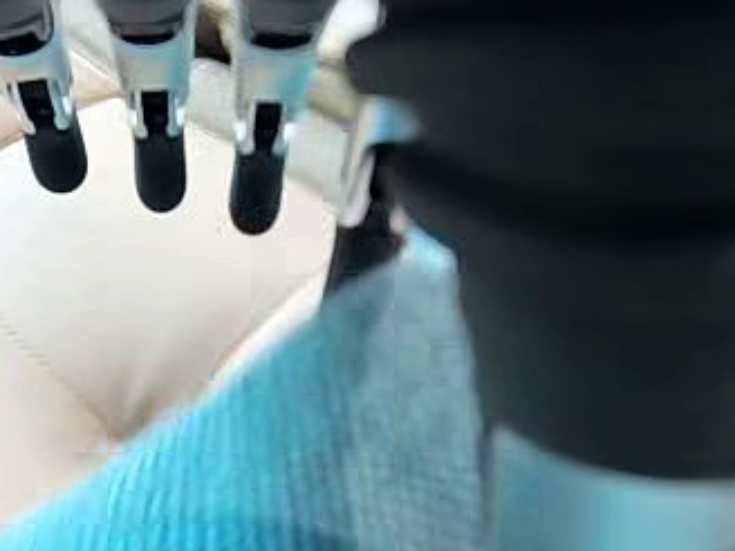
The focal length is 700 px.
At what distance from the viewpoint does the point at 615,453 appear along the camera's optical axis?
0.064 metres

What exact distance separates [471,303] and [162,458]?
5.7 cm

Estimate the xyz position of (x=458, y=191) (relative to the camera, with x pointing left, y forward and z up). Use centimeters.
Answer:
(-0.7, 6.2, 0.7)

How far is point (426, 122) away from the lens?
0.062 m

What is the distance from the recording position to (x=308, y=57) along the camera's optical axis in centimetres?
16.2

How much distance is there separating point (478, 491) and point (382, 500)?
0.013 metres

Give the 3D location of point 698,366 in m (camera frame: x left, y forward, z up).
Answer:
(-0.025, 0.058, -0.007)

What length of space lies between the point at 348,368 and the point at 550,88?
70 mm

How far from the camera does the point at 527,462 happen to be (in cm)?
7.0

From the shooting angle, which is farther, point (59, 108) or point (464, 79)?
point (59, 108)

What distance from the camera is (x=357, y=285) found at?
0.121m

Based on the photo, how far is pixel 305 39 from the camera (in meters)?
0.156

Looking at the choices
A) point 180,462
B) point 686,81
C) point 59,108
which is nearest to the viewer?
point 686,81

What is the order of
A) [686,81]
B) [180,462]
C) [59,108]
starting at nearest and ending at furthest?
[686,81], [180,462], [59,108]

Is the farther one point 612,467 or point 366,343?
point 366,343

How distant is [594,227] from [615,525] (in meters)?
0.031

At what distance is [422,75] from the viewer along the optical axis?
5.9 cm

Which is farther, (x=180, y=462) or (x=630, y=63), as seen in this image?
(x=180, y=462)

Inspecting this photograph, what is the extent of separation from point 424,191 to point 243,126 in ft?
0.412

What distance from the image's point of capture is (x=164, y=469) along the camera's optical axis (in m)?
0.097

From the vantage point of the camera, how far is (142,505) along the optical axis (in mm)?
92

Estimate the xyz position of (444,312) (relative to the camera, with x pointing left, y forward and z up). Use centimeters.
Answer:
(-1.2, 11.8, -0.6)
